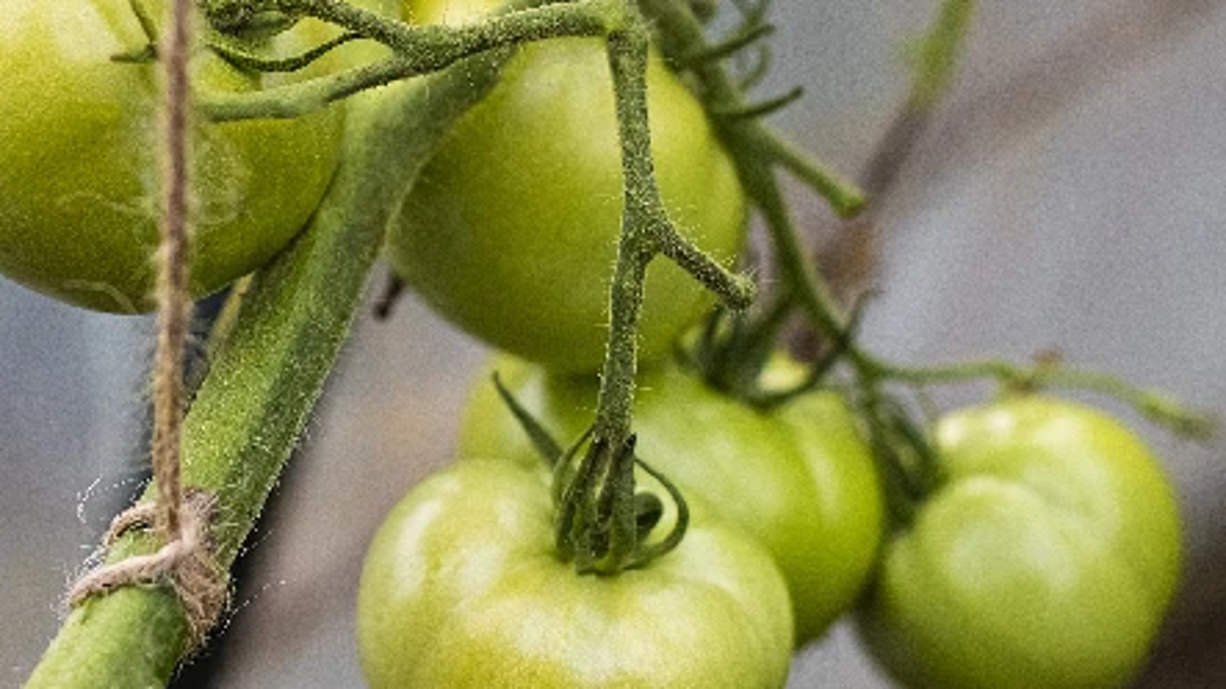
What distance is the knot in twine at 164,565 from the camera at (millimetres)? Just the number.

357

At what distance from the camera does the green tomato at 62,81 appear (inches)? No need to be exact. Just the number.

14

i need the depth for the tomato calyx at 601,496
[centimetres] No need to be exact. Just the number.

40

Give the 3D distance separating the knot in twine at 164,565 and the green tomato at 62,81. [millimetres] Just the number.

66

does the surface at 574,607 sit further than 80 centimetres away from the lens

no

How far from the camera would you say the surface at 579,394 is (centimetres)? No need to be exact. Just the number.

46

